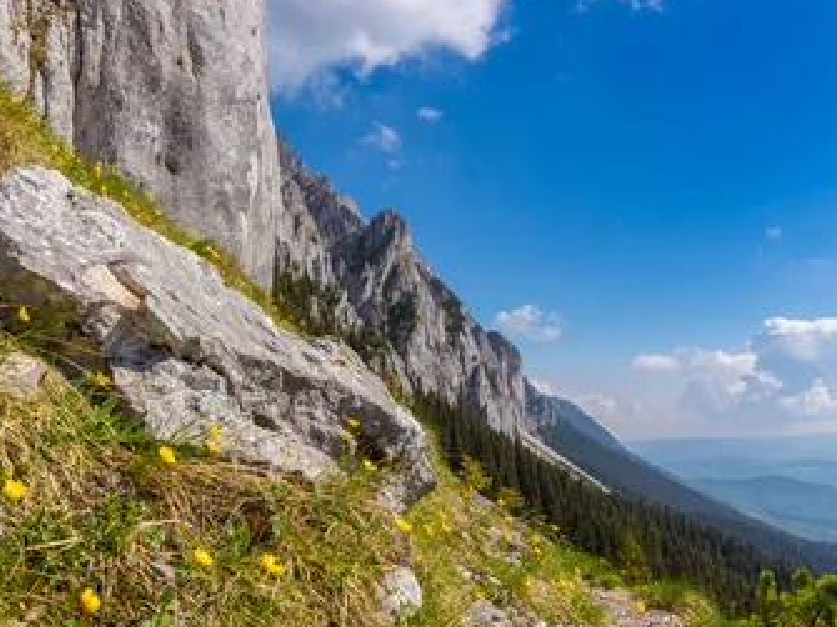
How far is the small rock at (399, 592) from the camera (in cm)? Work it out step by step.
Edge pixels: (400, 566), (400, 618)
Actual size ≈ 32.4 cm
Size in the image = 618 - 566 = 52 px
Focal length ≈ 660 px
Depth = focal length * actual size / size in the image = 660 * 32.4 / 52 = 411.2 cm
